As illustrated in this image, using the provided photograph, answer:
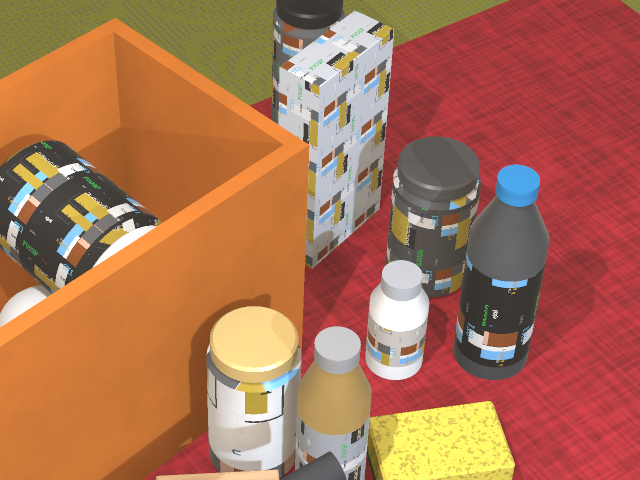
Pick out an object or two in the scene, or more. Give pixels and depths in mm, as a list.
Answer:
- jar (63,214): 1055 mm

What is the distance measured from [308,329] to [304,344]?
1.6 centimetres

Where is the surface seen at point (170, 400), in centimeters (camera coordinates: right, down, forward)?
(-10.5, 11.3, 108.9)

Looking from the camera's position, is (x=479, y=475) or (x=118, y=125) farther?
(x=118, y=125)

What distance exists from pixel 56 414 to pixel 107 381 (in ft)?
0.140

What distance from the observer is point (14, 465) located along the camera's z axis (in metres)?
0.986

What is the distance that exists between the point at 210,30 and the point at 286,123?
1.628 metres

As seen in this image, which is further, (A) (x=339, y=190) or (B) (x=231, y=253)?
(A) (x=339, y=190)

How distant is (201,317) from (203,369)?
0.055 metres

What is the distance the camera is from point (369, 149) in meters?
1.259

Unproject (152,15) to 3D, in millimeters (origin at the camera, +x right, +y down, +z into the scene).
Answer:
(-304, -407, 2811)

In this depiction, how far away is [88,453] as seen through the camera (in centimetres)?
104.5

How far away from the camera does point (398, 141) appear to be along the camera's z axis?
1.395 metres

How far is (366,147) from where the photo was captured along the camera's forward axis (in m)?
1.253

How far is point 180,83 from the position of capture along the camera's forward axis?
43.50 inches

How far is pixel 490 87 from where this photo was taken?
1.456 m

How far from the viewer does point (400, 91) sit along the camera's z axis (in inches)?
56.96

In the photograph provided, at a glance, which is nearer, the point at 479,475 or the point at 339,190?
the point at 479,475
